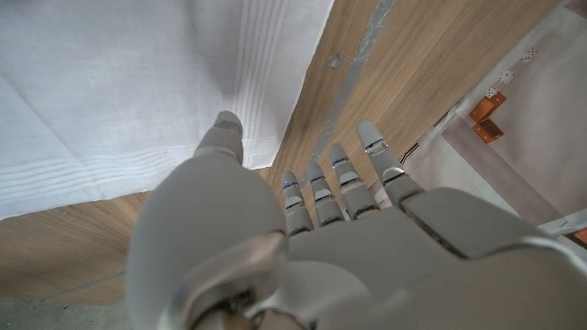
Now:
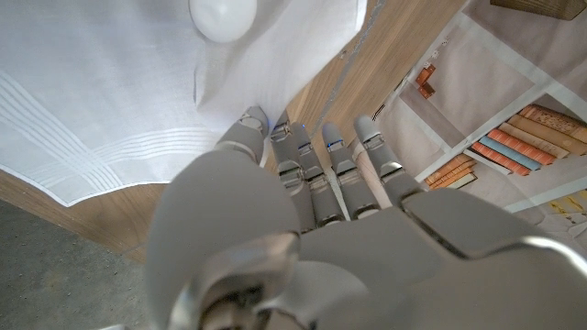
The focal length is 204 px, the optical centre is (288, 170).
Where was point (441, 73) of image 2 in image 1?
[517, 106]
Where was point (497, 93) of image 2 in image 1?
out of view
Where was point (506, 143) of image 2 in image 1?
out of view
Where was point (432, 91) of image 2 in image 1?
[498, 132]
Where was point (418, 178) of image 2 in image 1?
hidden
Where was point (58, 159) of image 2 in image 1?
out of view
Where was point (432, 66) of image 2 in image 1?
[500, 95]
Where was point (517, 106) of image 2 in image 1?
out of view
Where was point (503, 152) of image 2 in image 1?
out of view
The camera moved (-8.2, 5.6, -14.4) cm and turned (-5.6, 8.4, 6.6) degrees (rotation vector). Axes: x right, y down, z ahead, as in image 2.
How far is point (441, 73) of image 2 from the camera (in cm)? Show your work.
Match in image 1: (517, 106)
Lens distortion: small, but non-square pixels can throw off triangulation
Depth ~ 47.0 cm
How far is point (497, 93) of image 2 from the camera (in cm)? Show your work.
Match in image 1: out of view, so can't triangulate
Depth ~ 40.6 cm
